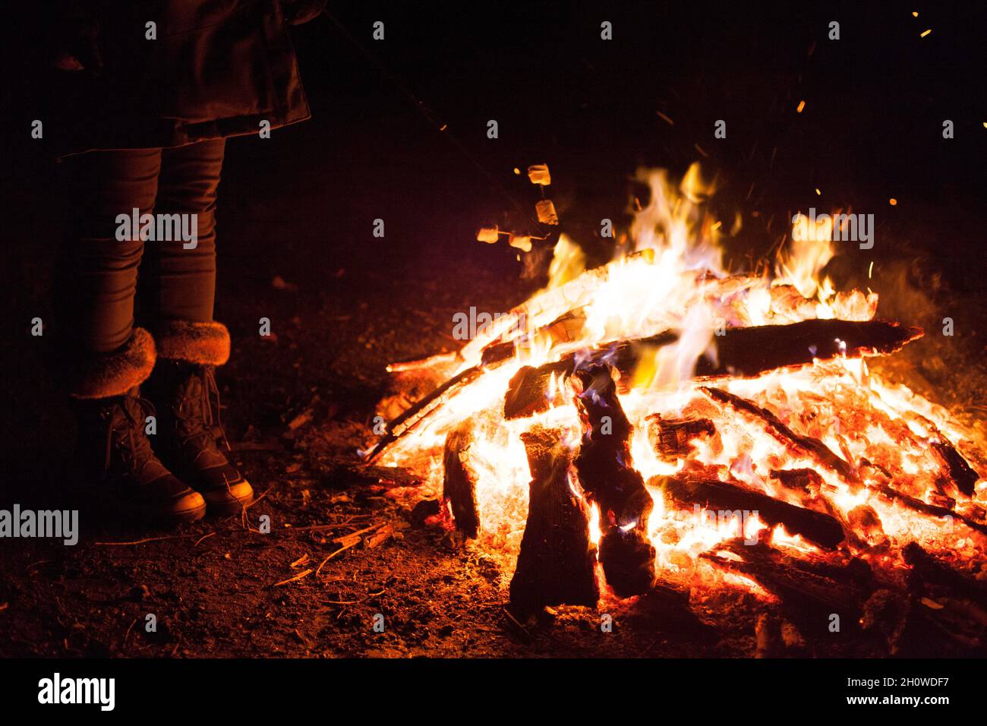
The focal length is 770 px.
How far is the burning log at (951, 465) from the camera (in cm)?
307.8
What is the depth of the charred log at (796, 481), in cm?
297.1
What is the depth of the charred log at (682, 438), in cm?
301.8
